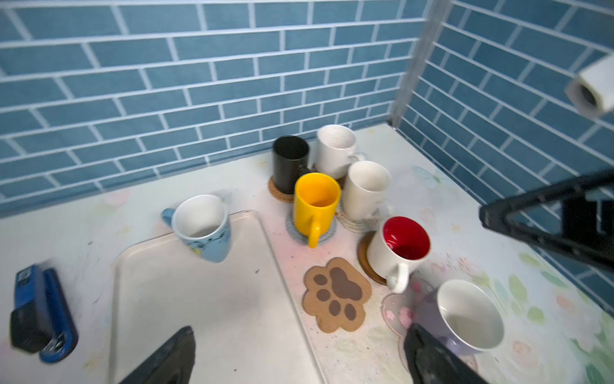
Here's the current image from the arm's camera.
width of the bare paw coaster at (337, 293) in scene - 4.4 inches
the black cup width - 2.9 inches
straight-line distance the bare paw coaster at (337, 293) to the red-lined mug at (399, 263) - 4.6 inches
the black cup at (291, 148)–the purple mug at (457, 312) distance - 17.0 inches
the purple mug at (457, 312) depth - 14.2 inches
